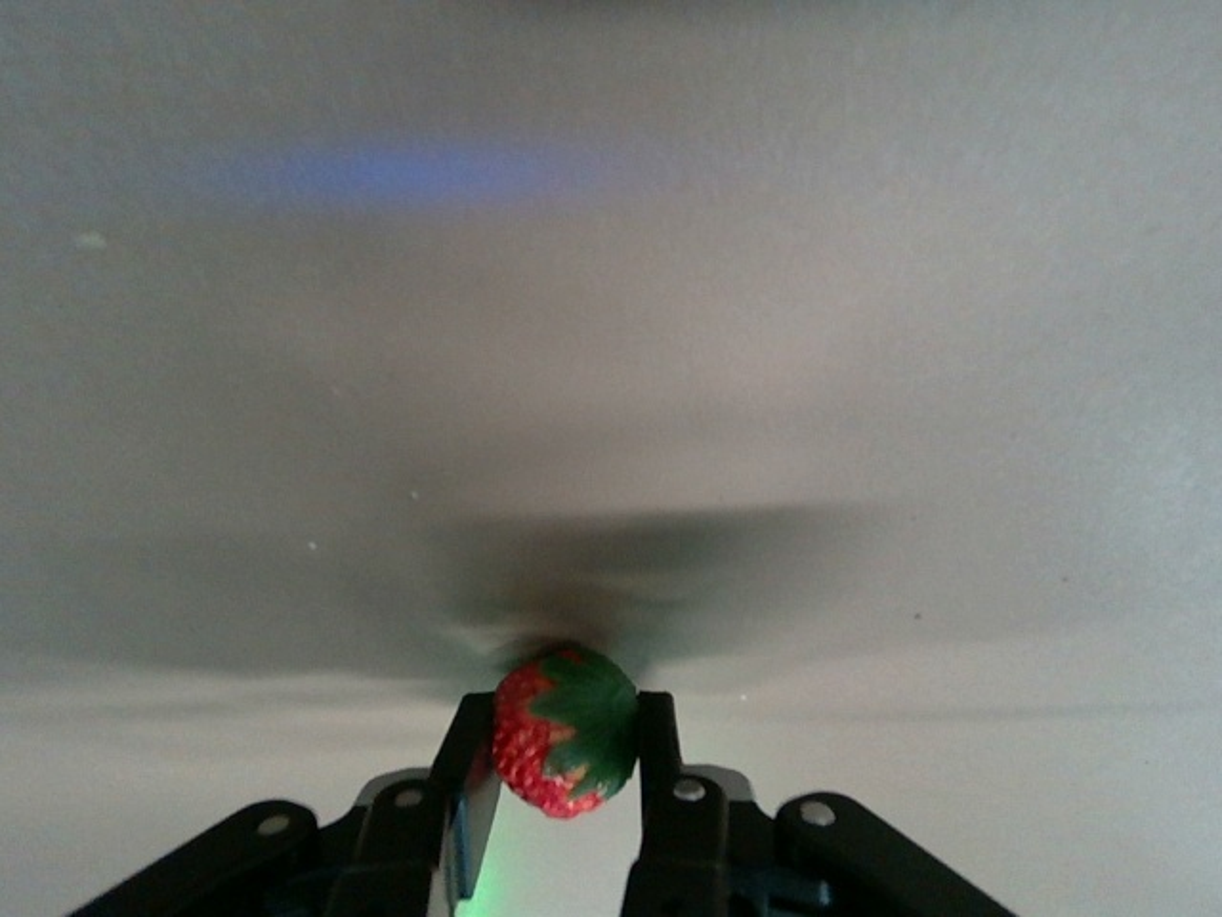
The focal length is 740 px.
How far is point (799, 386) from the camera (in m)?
0.106
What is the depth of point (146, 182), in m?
0.080
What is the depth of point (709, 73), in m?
0.074
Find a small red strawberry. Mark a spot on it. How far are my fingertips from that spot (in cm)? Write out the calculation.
Where the fingertips would meet: at (567, 730), depth ≈ 16.4 cm
Small red strawberry: at (566, 705), depth ≈ 14.1 cm
Ahead = object depth - fingertip depth = 14.1 - 16.4 = -2.3 cm
Right of the fingertips ≈ 0.1 cm
Down from the fingertips ≈ -1.3 cm
Distance = sqrt(ahead^2 + right^2 + down^2) = sqrt((-2.3)^2 + 0.1^2 + (-1.3)^2) = 2.6 cm
